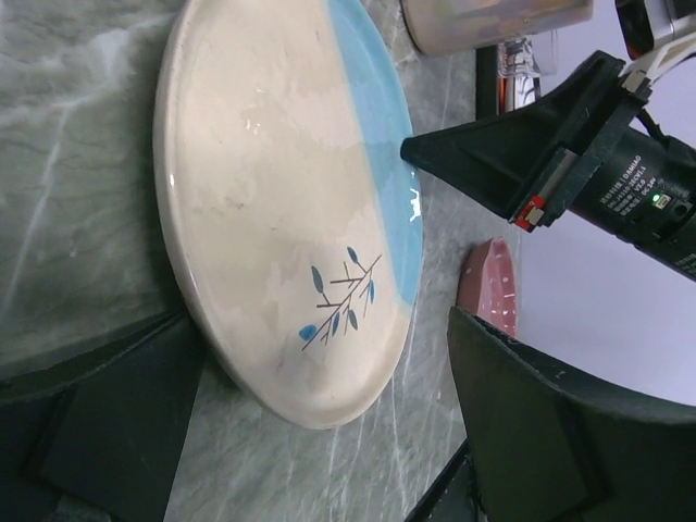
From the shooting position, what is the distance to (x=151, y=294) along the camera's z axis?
0.14 metres

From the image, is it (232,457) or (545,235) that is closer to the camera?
(232,457)

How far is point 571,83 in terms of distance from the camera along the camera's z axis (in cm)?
23.3

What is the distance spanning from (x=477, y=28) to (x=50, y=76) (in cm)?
27.0

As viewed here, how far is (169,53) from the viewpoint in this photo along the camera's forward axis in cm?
12.4

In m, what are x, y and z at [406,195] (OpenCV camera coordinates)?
(0.039, -0.045, 0.280)

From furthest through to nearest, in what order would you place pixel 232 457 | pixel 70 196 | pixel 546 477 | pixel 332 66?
pixel 332 66, pixel 232 457, pixel 70 196, pixel 546 477

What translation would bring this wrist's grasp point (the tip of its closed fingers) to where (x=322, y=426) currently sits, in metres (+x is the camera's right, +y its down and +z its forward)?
(-0.005, 0.054, 0.036)

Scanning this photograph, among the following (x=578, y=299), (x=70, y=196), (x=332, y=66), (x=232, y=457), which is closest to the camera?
(x=70, y=196)

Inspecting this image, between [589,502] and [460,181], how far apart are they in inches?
8.90

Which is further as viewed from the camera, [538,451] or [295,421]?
[295,421]

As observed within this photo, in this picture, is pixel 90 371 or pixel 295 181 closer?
pixel 90 371

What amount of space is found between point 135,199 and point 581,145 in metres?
0.23

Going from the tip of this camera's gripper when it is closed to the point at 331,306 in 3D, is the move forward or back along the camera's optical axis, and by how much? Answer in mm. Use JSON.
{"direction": "forward", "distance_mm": 54}

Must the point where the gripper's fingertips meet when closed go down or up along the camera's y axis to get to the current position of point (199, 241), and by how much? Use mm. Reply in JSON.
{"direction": "up", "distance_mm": 25}

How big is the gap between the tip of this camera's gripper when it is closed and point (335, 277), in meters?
0.06

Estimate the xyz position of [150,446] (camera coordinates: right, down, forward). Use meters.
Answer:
(-0.048, 0.045, 0.103)

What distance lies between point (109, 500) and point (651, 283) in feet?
2.61

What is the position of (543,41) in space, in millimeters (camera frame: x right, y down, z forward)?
(262, -296, 561)

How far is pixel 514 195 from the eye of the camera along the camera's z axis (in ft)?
0.84

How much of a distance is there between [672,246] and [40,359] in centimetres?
29.4

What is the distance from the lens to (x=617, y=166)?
0.23 metres

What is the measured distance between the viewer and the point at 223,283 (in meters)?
0.15

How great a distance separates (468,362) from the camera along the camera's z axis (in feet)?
0.41

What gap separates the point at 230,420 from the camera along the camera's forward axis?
6.61 inches

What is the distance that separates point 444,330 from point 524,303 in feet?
1.50

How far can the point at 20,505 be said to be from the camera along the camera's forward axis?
0.07 m
